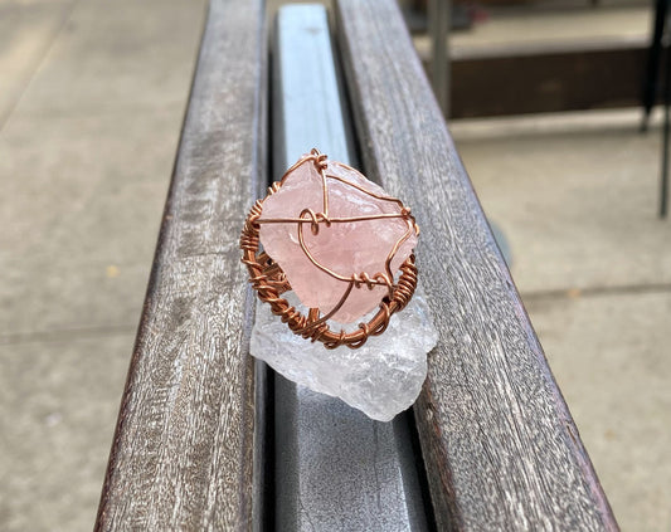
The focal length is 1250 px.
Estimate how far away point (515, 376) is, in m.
0.286
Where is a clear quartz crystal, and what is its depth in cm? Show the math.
Position in the image: (354, 369)
Endpoints: (251, 350), (426, 365)
Span in pixels = √((426 - 251)² + (365 - 350)²) = 176 px
True span ≈ 4.1 cm
Depth = focal length · true span / span in pixels = 1250 · 4.1 / 176 = 29.1 cm
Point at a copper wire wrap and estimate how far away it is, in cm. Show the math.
Position in the image: (278, 282)
Endpoints: (251, 211), (389, 317)
Span in pixels = √((389 - 251)² + (317 - 211)²) = 174 px
True span ≈ 4.0 cm
Depth = focal length · true span / span in pixels = 1250 · 4.0 / 174 = 28.7 cm
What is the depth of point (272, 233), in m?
0.284
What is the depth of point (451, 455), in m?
0.267
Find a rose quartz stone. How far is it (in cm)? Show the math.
Position in the image: (334, 239)
Endpoints: (295, 170), (373, 308)
Span in pixels = √((373 - 295)² + (308 - 170)²) = 159 px
True span ≈ 3.6 cm
Depth = focal length · true span / span in pixels = 1250 · 3.6 / 159 = 28.3 cm
